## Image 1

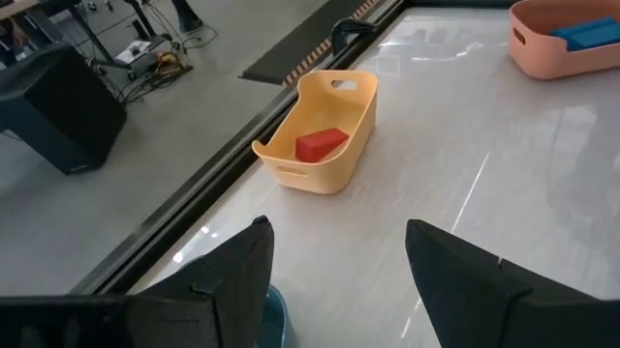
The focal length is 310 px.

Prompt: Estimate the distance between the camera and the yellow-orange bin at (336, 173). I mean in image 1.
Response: 12.2 in

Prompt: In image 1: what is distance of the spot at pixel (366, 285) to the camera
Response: 10.2 in

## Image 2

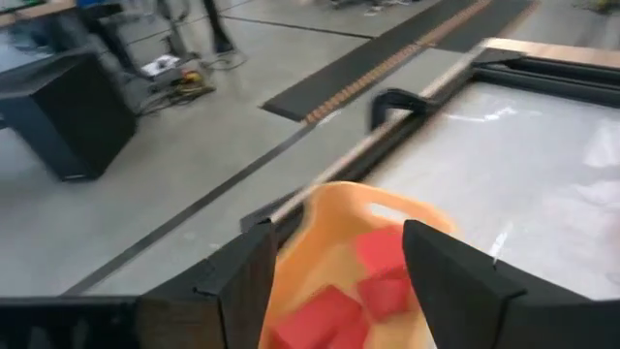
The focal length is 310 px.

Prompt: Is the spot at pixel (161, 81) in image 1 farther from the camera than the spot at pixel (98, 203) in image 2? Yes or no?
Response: Yes

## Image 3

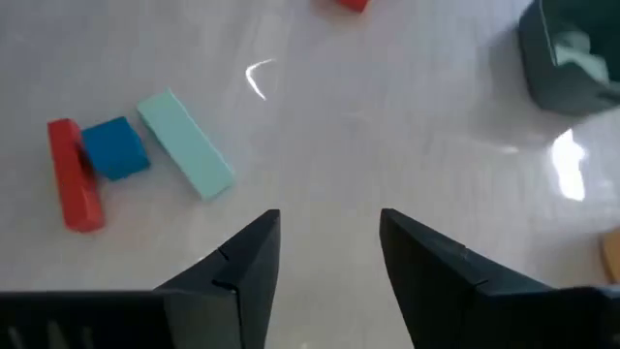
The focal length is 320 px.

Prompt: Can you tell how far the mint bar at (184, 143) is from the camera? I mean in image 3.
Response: 9.2 in

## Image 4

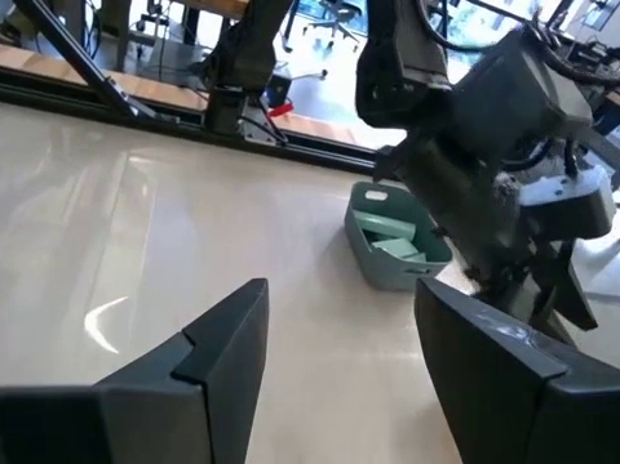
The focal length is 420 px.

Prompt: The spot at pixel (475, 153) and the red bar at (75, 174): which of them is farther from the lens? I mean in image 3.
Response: The spot at pixel (475, 153)

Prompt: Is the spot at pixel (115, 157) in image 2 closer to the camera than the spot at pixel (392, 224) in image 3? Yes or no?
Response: No

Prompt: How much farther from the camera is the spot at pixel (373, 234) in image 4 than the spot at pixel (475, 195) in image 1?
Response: 10.3 in

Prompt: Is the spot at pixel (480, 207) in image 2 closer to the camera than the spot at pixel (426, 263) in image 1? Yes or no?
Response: No

